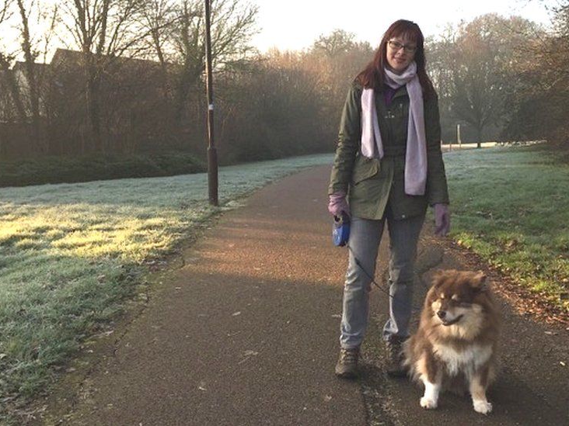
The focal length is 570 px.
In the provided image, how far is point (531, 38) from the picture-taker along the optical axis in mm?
17266

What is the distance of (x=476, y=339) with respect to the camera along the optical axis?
10.8ft

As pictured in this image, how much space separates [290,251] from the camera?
847 centimetres

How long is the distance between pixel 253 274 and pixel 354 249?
326cm

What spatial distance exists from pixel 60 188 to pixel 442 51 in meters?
51.3

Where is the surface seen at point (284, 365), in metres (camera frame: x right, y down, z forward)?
(0.00, 1.13, 4.27)

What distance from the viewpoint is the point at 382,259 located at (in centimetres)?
768

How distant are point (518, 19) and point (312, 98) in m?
27.0

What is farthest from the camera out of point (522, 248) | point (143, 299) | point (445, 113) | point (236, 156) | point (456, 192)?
point (445, 113)

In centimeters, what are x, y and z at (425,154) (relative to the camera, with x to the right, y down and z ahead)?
(93, -38, 374)

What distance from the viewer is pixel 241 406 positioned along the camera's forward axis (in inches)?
144

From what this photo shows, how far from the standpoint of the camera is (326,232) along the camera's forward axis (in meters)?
10.0

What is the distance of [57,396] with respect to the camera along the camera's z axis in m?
3.82

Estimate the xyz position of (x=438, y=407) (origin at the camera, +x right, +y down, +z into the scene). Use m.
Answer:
(0.96, 1.21, 3.52)

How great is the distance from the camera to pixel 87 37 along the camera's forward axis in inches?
1079

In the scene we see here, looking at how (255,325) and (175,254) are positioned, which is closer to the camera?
(255,325)

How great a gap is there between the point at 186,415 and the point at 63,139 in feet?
82.9

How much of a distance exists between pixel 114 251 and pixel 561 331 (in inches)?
225

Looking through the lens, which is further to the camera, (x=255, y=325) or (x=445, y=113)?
(x=445, y=113)

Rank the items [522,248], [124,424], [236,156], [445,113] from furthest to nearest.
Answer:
[445,113], [236,156], [522,248], [124,424]

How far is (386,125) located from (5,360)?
321 cm

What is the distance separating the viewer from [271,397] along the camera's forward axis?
12.3ft

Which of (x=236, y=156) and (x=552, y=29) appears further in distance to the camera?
(x=236, y=156)
